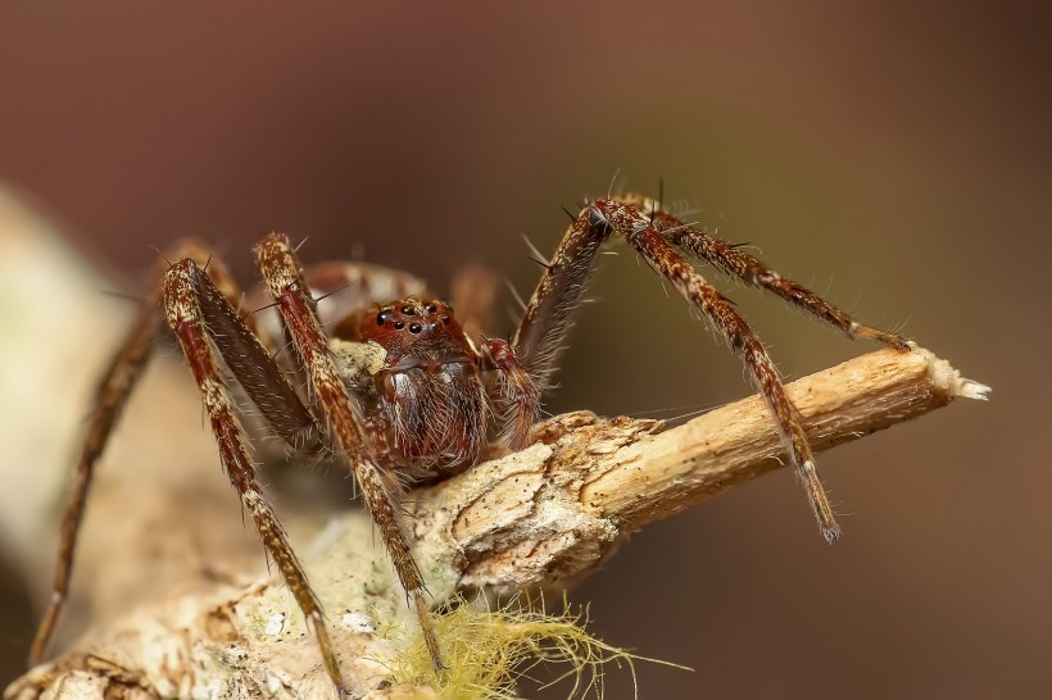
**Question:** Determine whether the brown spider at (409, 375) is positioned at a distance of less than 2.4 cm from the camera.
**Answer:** no

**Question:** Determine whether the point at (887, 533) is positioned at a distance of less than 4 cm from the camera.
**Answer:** no

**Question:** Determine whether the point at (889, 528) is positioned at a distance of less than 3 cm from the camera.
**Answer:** no

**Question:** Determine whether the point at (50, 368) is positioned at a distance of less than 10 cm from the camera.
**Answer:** yes

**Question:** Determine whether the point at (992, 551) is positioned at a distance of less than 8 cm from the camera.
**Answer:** yes

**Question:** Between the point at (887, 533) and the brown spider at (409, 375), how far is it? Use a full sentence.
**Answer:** Measured point to point, the brown spider at (409, 375) and the point at (887, 533) are 2.5 cm apart.

